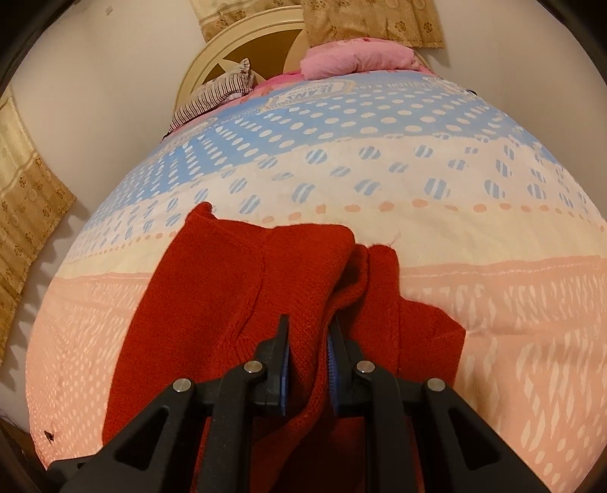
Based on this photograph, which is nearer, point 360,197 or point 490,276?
point 490,276

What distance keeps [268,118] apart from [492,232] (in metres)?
0.566

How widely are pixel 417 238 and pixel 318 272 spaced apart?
0.095 m

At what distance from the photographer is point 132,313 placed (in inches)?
8.44

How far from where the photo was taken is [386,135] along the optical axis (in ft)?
0.961

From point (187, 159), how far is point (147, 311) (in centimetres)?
52.0

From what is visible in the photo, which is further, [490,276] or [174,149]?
[174,149]

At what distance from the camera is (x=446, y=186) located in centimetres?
19.6

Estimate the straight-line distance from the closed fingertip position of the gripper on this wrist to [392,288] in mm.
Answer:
59

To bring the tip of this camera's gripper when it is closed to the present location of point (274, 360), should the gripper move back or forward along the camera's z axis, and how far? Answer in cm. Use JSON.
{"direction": "back", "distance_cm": 4.9}

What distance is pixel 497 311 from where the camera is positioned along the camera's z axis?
0.374 ft

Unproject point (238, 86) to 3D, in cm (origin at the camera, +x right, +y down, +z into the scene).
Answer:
(-39.6, -102.8, 104.6)

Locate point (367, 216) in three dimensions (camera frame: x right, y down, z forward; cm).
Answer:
(5.6, -3.9, 20.0)

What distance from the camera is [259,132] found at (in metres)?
0.458

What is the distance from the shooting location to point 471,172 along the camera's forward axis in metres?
0.199

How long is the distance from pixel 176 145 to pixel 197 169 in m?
0.503

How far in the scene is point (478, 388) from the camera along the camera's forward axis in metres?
0.093

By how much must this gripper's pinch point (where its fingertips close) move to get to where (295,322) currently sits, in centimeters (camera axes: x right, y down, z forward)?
(-0.6, -0.8, -2.4)

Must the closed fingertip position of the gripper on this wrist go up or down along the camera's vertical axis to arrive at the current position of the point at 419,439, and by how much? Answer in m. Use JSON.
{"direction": "down", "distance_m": 0.021}

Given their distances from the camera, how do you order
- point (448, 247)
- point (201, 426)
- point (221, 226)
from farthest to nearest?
point (221, 226), point (448, 247), point (201, 426)

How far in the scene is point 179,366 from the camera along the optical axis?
12.1 centimetres

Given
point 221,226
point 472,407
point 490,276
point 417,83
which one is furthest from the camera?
point 417,83

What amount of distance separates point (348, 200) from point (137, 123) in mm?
2405

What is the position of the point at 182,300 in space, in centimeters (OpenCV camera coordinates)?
(-9.1, 3.0, 15.3)

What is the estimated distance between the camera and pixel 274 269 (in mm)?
147

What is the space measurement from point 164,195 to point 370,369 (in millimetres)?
496

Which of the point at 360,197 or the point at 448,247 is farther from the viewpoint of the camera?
the point at 360,197
